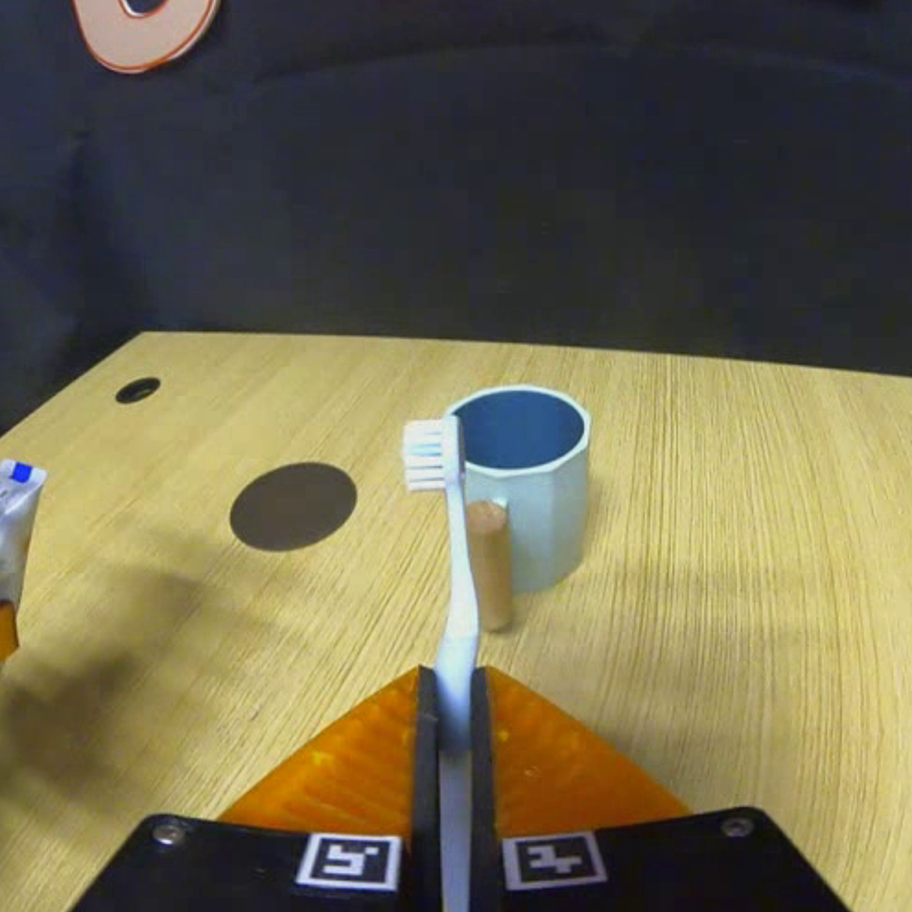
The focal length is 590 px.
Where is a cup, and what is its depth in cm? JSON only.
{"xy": [524, 422], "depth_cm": 32.2}
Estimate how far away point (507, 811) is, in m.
0.08
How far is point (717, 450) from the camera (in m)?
0.41
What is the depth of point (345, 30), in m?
0.36
